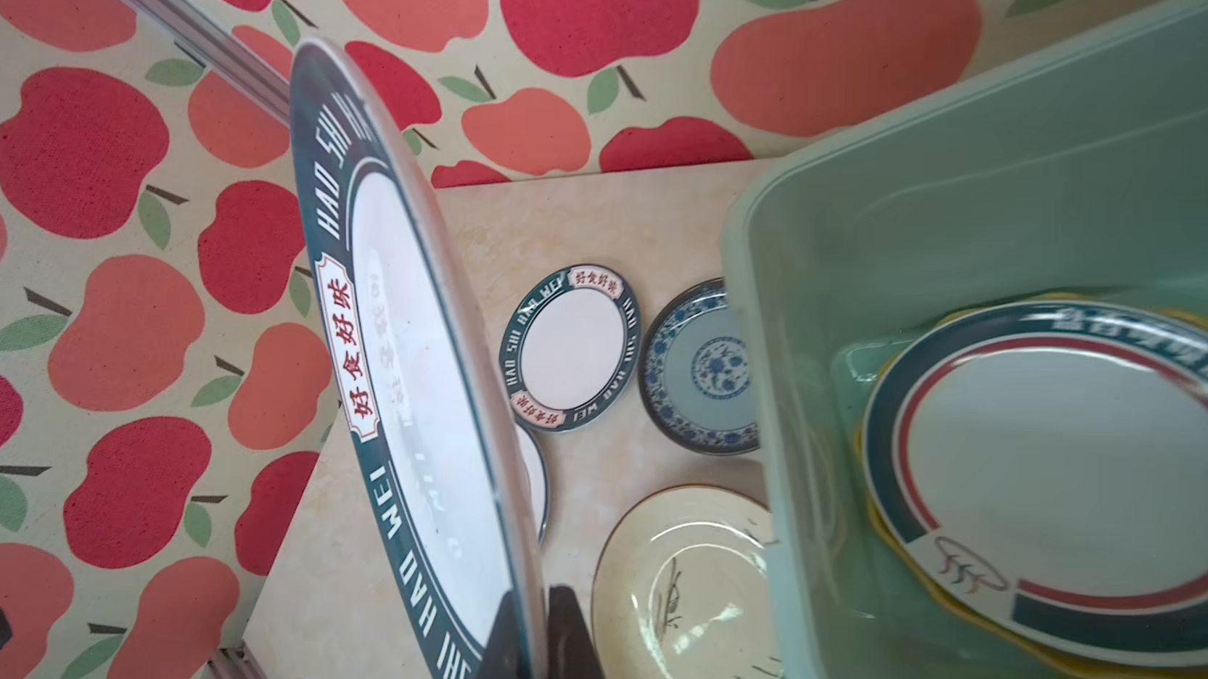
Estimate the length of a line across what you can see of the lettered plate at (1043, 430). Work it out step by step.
Physical span ≈ 17.7 cm
Edge pixels: (1043, 301), (1043, 643)
Span in the image = 643 - 301 = 342 px
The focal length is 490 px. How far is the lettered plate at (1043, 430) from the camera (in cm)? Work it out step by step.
Depth = focal length × physical span / span in the image = 490 × 17.7 / 342 = 25.4 cm
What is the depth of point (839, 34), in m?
0.377
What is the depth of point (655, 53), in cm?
45.0
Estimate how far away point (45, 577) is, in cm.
57.7
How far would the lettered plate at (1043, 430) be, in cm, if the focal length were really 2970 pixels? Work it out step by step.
Depth = focal length × physical span / span in the image = 2970 × 17.7 / 342 = 153.7 cm
